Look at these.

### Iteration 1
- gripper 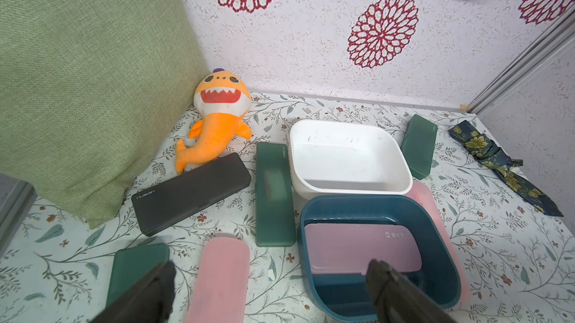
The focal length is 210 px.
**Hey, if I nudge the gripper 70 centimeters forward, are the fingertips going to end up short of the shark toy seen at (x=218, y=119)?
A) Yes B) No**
B) No

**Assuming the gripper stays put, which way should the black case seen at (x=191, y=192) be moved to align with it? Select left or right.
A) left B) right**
B) right

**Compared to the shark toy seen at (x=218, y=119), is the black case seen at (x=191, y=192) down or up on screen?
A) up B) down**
B) down

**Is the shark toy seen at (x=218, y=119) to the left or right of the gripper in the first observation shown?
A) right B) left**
B) left


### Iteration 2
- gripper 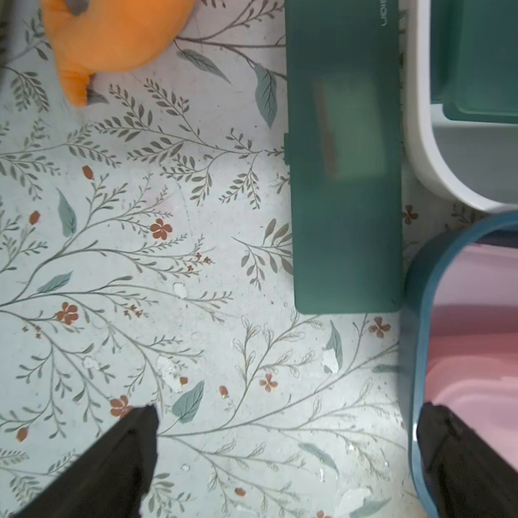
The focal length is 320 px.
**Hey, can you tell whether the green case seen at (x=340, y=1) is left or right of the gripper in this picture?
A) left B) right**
B) right

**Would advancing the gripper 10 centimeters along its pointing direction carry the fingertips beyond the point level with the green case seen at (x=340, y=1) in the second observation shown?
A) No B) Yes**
A) No

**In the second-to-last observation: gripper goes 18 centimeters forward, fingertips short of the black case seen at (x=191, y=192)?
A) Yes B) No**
A) Yes

